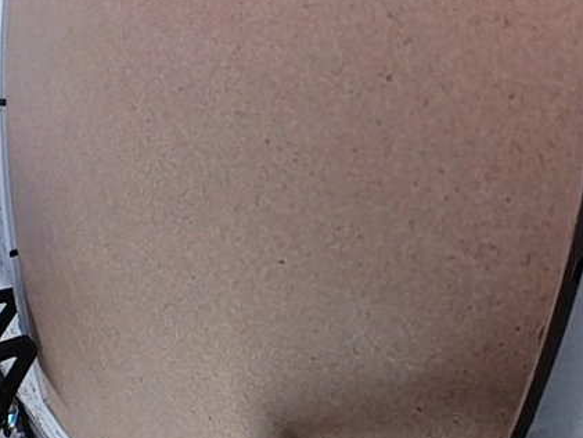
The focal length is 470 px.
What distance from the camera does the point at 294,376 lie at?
0.105 metres

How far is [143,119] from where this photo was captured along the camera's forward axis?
0.136 m

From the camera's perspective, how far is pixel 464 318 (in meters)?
0.073

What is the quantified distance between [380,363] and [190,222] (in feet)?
0.211

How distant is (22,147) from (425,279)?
24.8cm

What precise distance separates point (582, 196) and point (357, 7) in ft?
0.165

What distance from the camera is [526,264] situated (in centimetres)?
6.5

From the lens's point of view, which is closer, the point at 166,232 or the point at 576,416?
the point at 576,416

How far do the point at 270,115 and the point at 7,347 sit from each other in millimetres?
261

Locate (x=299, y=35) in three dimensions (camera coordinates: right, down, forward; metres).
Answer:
(0.001, -0.037, 0.090)

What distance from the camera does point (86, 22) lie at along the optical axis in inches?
6.30

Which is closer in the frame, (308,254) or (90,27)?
(308,254)

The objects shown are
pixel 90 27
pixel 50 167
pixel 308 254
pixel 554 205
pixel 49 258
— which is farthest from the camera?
pixel 49 258

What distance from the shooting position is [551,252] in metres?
0.062

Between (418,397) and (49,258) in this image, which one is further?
(49,258)

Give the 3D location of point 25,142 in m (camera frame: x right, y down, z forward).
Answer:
(-0.150, -0.044, 0.236)

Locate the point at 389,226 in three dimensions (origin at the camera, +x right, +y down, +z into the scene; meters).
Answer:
(0.017, 0.001, 0.082)

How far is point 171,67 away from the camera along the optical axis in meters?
0.122

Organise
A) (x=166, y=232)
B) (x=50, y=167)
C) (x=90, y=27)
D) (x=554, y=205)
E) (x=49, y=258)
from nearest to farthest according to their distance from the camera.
(x=554, y=205) < (x=166, y=232) < (x=90, y=27) < (x=50, y=167) < (x=49, y=258)

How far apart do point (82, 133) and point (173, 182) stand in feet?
0.231

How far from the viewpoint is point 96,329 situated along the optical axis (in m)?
0.196

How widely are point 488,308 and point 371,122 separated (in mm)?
37

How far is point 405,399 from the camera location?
0.083m
